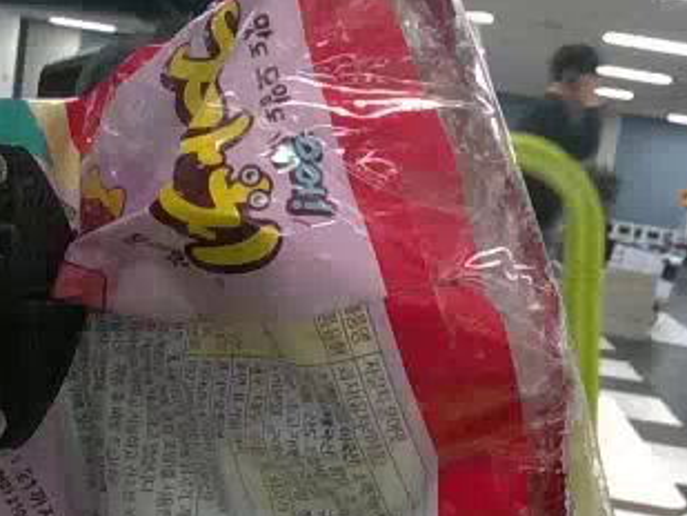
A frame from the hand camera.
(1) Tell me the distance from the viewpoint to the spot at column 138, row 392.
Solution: Estimated at 17 cm.
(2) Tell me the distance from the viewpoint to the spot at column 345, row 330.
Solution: Estimated at 15 cm.
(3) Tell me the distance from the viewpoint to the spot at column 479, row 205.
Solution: Estimated at 15 cm.
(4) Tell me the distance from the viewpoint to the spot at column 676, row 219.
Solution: Estimated at 528 cm.
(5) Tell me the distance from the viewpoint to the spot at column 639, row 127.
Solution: Estimated at 528 cm.
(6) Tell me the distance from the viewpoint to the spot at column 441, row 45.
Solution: Estimated at 16 cm.
